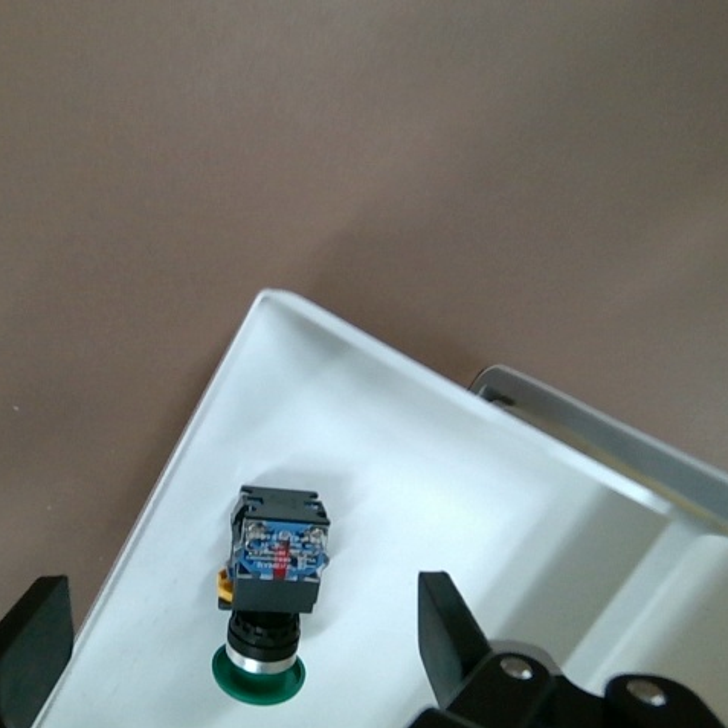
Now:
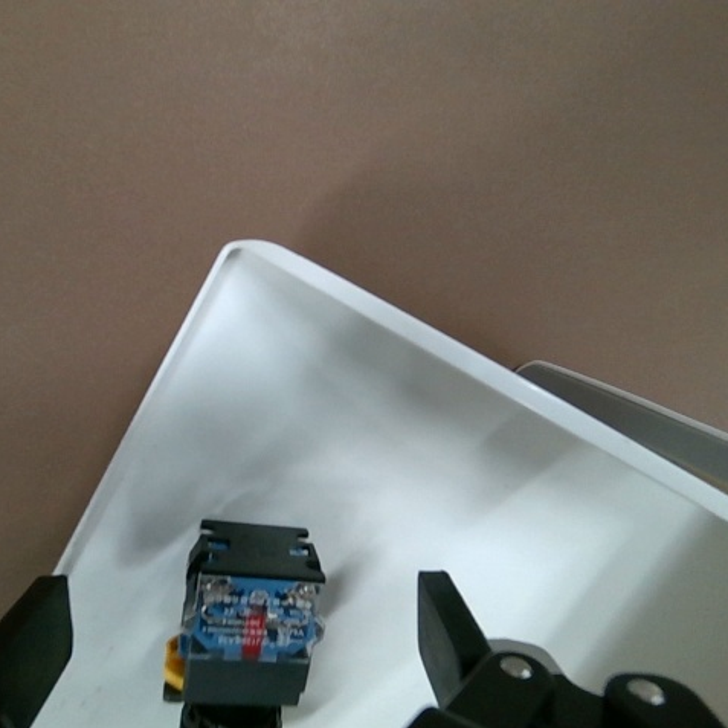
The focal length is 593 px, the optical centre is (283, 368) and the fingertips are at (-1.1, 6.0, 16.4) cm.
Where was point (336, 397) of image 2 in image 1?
[338, 396]
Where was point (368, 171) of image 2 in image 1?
[361, 219]
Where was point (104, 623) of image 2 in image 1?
[170, 561]
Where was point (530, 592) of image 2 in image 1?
[483, 540]
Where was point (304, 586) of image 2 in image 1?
[315, 528]
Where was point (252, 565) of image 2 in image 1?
[279, 513]
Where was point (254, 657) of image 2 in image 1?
[281, 577]
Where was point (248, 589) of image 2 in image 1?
[277, 530]
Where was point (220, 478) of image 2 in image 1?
[255, 454]
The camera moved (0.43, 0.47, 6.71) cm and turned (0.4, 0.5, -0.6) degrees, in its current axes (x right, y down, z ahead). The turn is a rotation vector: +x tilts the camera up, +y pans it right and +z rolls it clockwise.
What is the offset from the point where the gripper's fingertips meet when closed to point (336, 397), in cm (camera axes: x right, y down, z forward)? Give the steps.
In image 1: (338, 396)
Lens distortion: small
Without the rotation = (338, 396) rotated by (-0.4, -0.5, 0.6) degrees = (332, 401)
Shift in x = 332 − 336 = -4 px, too small to triangulate
Estimated depth ≈ 16.7 cm
Right of the camera = (x − centre x) × depth / focal length = (336 − 283) × 16.7 / 593 = 1.5 cm
Down from the camera = (y − centre y) × depth / focal length = (397 − 368) × 16.7 / 593 = 0.8 cm
From the fingertips = (right, down, depth) − fingertips = (1.5, 0.8, 16.7) − (-1.1, 6.0, 16.4) = (2.6, -5.2, 0.3) cm
Would closing now pinch that exact spot? no
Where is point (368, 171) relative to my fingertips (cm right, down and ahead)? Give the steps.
In image 1: (361, 219)
Lens distortion: small
Without the rotation = (361, 219) rotated by (-0.4, -0.5, 0.6) degrees = (357, 224)
Shift in y = 224 − 171 = 53 px
Pixels from centre = 224 − 368 = -144 px
Depth = (focal length × move down − pixels from centre × move ahead) / shift = (593 × 0.47 − (-144) × 6.71) / 53 = (278.71 − (-966.24)) / 53 = 1244.95 / 53 = 23.5 cm
Right of the camera = (x − centre x) × depth / focal length = (368 − 283) × 23.5 / 593 = 3.4 cm
Down from the camera = (y − centre y) × depth / focal length = (171 − 368) × 23.5 / 593 = -7.8 cm
From the fingertips = (right, down, depth) − fingertips = (3.4, -7.8, 23.5) − (-1.1, 6.0, 16.4) = (4.5, -13.8, 7.1) cm
Would closing now pinch that exact spot? no
